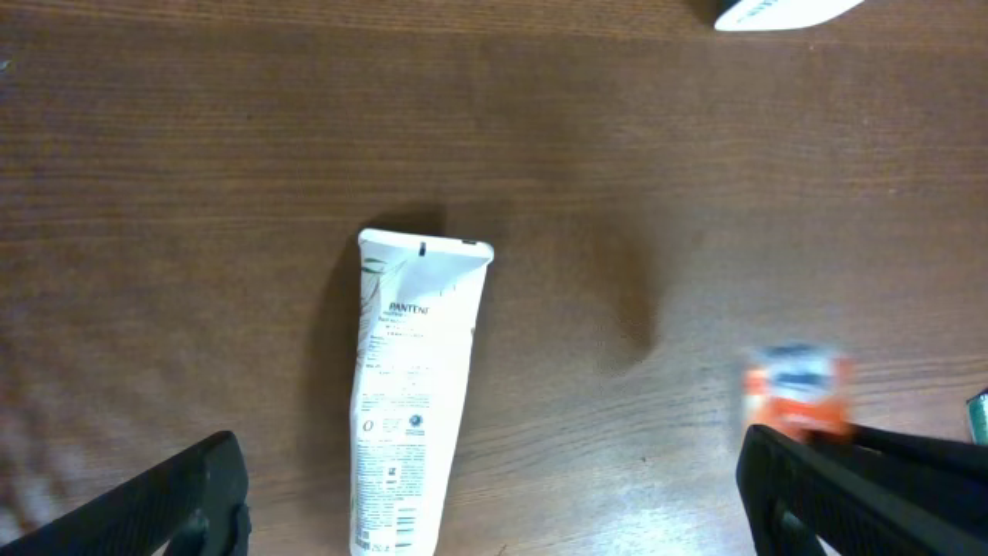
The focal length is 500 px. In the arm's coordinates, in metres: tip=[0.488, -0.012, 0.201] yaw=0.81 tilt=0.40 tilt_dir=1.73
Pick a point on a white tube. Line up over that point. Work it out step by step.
White tube: at (423, 271)
Where the gripper would land: (408, 297)
Offset right in the image ≈ 0.008 m
Offset up in the image ≈ 0.013 m
Image right, in the arm's axes = (cos(yaw), sin(yaw)) = (cos(0.81), sin(0.81)) = (0.689, 0.724)
Image up, in the arm's axes = (-sin(yaw), cos(yaw)) = (-0.724, 0.689)
Move = offset right × image right + offset up × image up = 0.008 × (0.689, 0.724) + 0.013 × (-0.724, 0.689) = (-0.004, 0.015) m
New position = tip + move = (0.488, -0.012) + (-0.004, 0.015) = (0.484, 0.003) m
Length of the move = √((-0.004)² + 0.015²) = 0.016 m
Lined up before moving (within 0.02 m)? 0.016 < 0.02, so yes
